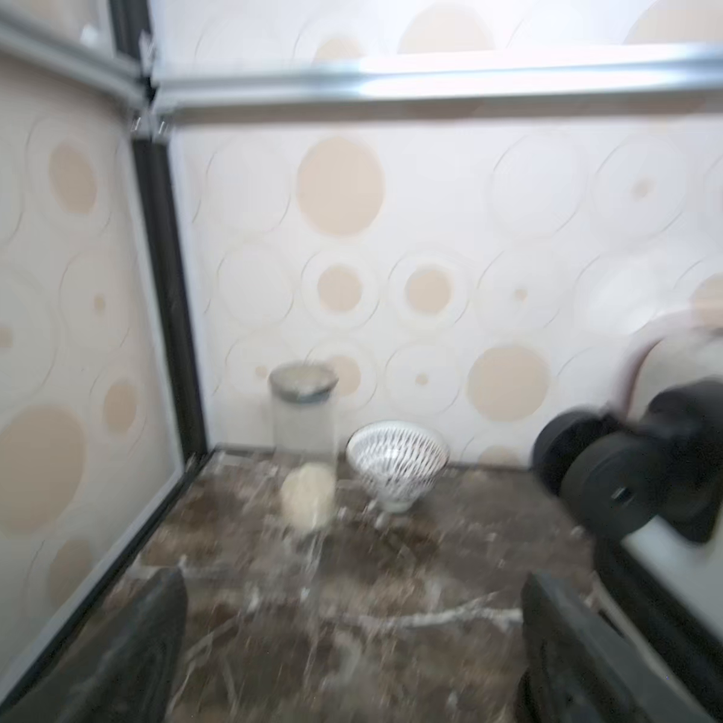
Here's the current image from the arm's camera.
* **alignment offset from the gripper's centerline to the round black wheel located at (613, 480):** right: 13.5 centimetres and down: 5.9 centimetres
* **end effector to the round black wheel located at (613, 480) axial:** 9.9 centimetres
